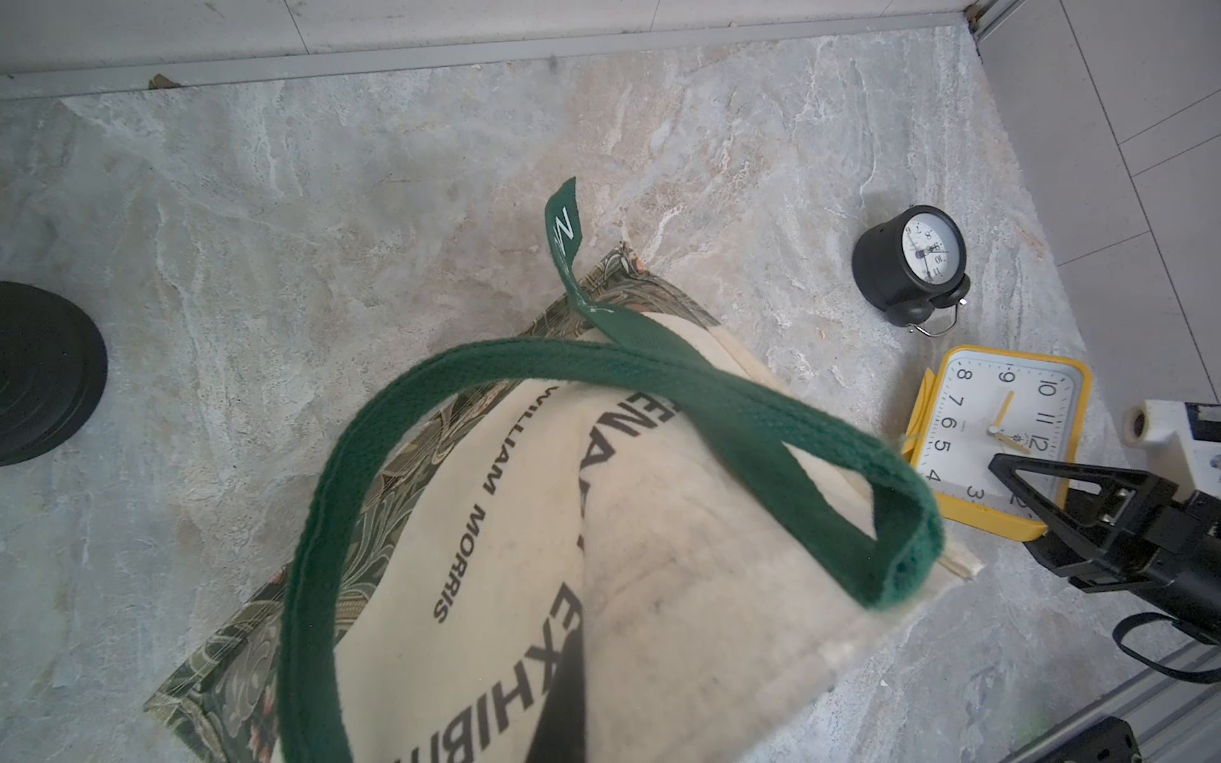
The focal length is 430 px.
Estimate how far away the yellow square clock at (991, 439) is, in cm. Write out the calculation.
Physical size ≈ 15.9 cm
Edge pixels: (965, 522), (1019, 352)
Size in pixels = sqrt((1019 - 965)^2 + (522 - 352)^2) = 178 px
Distance from the camera = focal length * physical size / size in pixels = 430 * 15.9 / 178 = 38.4 cm
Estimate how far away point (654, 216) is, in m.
0.387
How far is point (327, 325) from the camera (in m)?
0.316
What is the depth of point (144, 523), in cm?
27.7
